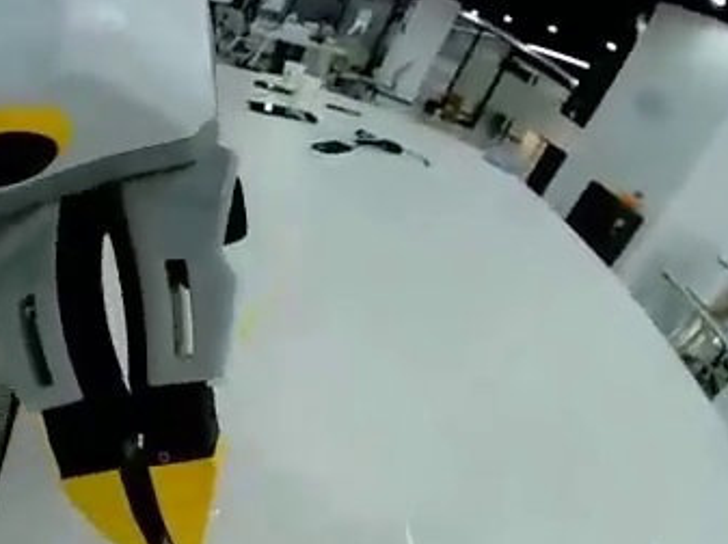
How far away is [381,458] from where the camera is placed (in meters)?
0.307

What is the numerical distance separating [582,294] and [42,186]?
94.2cm

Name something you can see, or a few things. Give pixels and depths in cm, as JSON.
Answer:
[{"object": "long white table", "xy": [508, 471], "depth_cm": 35.0}]

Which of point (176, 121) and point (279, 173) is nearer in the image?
point (176, 121)

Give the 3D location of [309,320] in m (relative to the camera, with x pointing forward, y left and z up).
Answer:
(0.406, 0.048, -0.043)

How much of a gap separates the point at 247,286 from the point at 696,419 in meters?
0.858

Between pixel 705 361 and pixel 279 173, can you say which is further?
pixel 705 361

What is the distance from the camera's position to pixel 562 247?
3.654ft

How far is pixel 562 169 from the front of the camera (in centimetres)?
323.9

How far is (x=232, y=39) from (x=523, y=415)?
16.975ft

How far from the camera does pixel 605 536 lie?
334mm

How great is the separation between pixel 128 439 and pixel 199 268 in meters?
0.059

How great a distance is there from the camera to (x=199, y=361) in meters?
0.117

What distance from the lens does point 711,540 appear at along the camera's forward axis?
0.408 m

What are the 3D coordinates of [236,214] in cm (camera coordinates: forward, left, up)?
(13.0, 3.7, 1.8)

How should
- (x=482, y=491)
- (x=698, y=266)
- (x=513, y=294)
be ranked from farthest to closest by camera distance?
(x=698, y=266), (x=513, y=294), (x=482, y=491)

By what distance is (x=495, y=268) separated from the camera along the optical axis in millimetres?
730

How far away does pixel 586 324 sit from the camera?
74.1 cm
